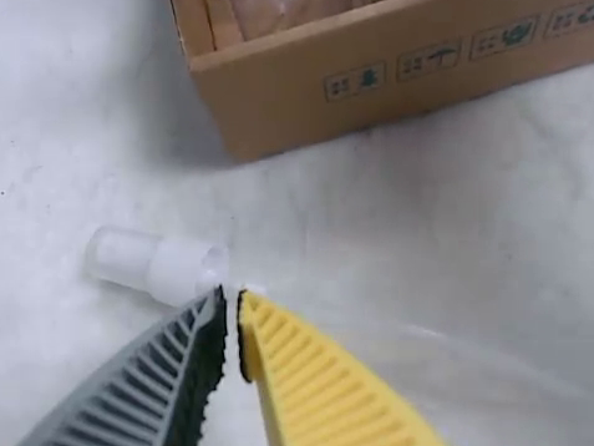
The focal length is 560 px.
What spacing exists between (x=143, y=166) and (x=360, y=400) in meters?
0.137

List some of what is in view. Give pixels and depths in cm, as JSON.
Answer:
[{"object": "cardboard box", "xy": [422, 59], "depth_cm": 16.9}]

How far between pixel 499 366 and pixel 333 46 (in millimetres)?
100

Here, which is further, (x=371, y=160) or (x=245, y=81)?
(x=371, y=160)

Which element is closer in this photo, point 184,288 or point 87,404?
point 87,404

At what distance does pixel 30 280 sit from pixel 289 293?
91 mm

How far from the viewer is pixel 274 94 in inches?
6.61

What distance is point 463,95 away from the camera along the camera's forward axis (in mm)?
191

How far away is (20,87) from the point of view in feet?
0.750

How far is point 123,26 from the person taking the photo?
0.771 ft

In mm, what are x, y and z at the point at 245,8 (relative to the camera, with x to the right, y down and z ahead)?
(-21, -88, 227)

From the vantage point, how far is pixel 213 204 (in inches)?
7.63

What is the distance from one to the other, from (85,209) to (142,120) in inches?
1.63

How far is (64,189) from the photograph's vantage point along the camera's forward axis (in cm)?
20.5

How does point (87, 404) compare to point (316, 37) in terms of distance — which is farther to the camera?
point (316, 37)

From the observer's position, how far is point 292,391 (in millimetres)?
99

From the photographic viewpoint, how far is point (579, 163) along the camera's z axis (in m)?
0.182

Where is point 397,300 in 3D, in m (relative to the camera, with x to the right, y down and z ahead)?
(0.030, 0.023, 0.172)
